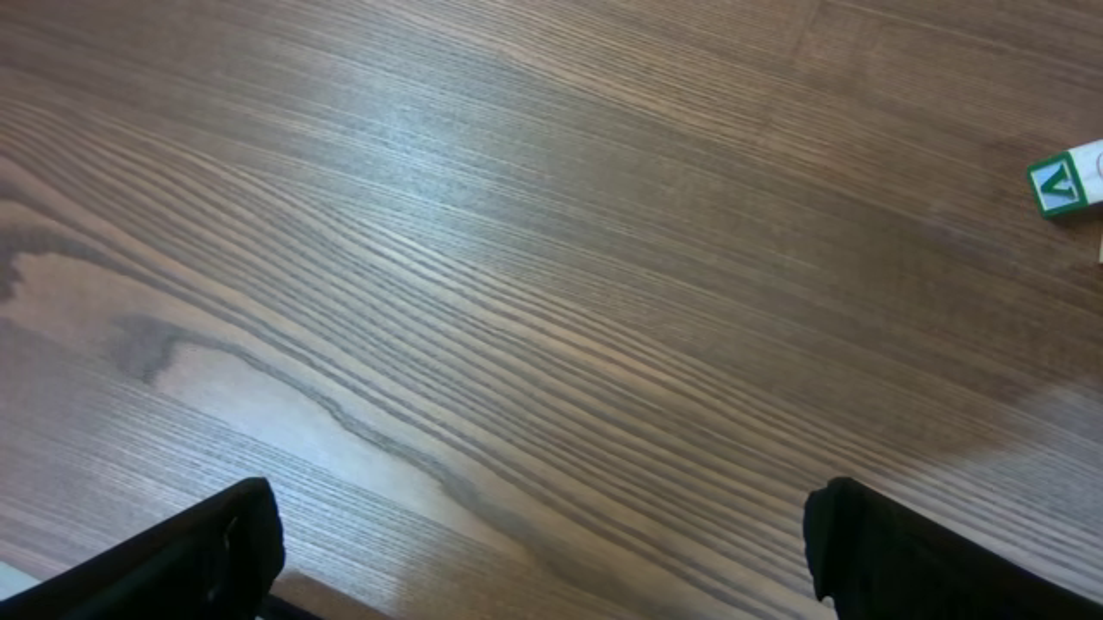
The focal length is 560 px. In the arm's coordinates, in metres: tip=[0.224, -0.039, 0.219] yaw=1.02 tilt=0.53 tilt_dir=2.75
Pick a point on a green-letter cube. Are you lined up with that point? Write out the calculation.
Green-letter cube: pixel (1065, 181)
Spot straight below the gripper: (587, 396)
Error right in the image: about 0.247 m
Error up in the image: about 0.116 m
Image right, in the arm's axes = (cos(yaw), sin(yaw)) = (cos(1.02), sin(1.02)) = (0.523, 0.852)
Image up, in the arm's axes = (-sin(yaw), cos(yaw)) = (-0.852, 0.523)
Move = error right * image right + error up * image up = 0.247 * (0.523, 0.852) + 0.116 * (-0.852, 0.523) = (0.030, 0.271) m
Target = tip + move = (0.224, -0.039) + (0.030, 0.271) = (0.254, 0.232) m
Length of the move = sqrt(0.030^2 + 0.271^2) = 0.273 m
Lined up (within 0.02 m)? 0.273 >= 0.02, so no
